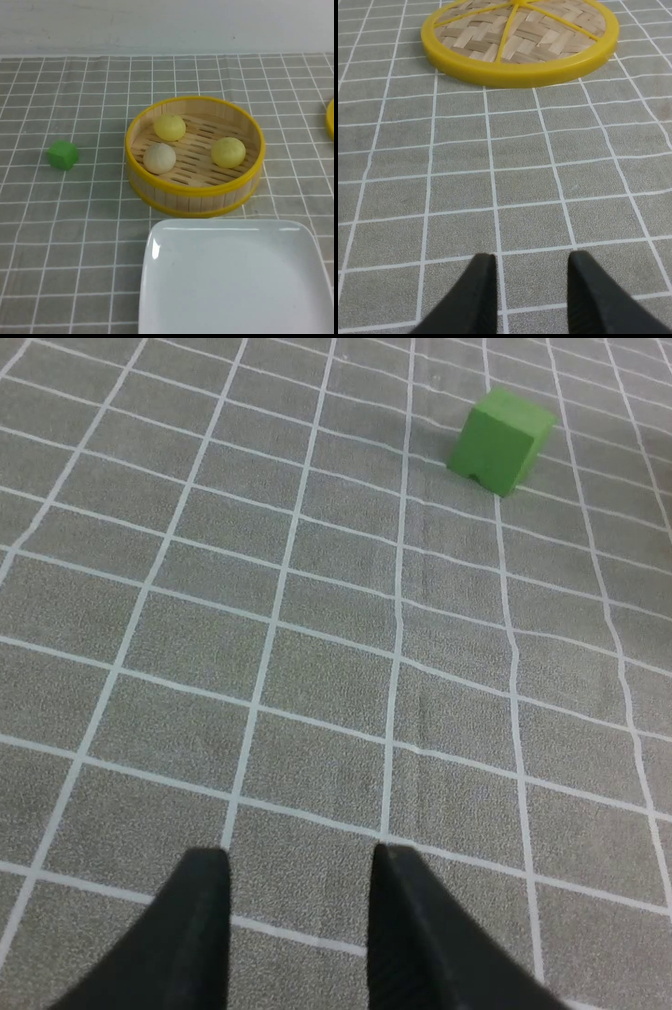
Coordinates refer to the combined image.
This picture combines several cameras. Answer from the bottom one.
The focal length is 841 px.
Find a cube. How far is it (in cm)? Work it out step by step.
Position in the image: (502, 442)
Opposite edges: (477, 483), (522, 398)
Apparent span = √((522 - 477)² + (483 - 398)²) = 96 px
True span ≈ 4.7 cm
Distance from the camera = focal length × true span / apparent span = 841 × 4.7 / 96 = 41.2 cm
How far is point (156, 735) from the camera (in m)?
0.261
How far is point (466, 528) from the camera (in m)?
0.390
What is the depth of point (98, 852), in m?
0.228
